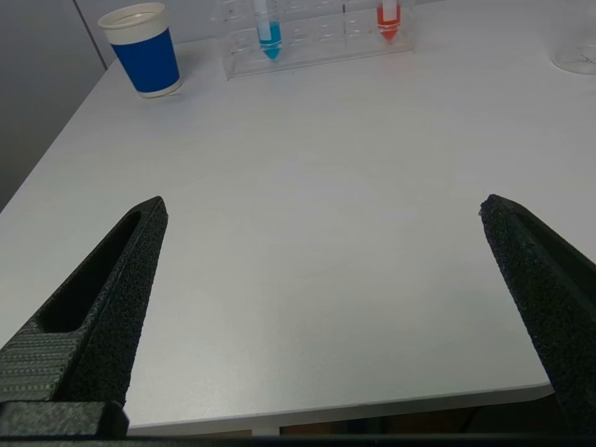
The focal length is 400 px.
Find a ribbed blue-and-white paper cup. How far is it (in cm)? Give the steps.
Position in the image: (133, 25)
Edge pixels: (118, 57), (172, 44)
Size in the image = √((172 − 118)² + (57 − 44)²) = 56 px
True size ≈ 6.6 cm
Distance = focal length × true size ÷ size in the image = 400 × 6.6 ÷ 56 = 47.1 cm
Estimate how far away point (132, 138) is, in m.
0.444
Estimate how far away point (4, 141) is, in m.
0.784
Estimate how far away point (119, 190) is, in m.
0.371
